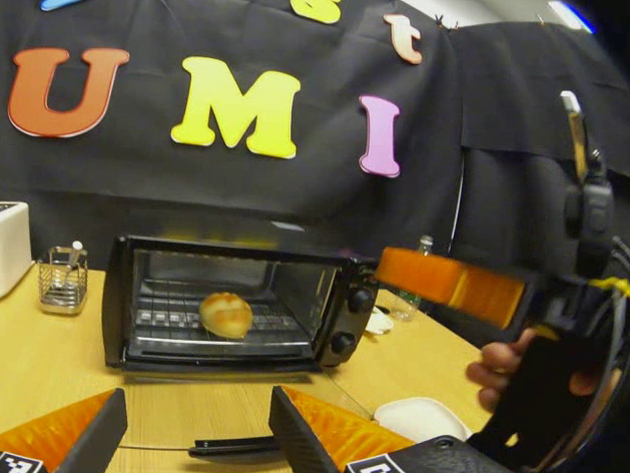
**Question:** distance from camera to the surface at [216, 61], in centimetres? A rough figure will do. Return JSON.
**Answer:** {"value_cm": 69}

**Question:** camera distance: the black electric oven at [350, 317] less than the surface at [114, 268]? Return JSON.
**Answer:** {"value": false}

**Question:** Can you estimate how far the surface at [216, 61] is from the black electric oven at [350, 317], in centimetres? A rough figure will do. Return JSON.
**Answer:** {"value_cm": 74}

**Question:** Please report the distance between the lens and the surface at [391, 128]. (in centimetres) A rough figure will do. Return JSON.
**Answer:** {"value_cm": 95}

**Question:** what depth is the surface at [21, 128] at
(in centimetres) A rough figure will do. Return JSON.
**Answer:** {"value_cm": 46}

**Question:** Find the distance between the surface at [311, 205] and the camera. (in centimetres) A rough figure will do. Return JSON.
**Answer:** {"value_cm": 86}

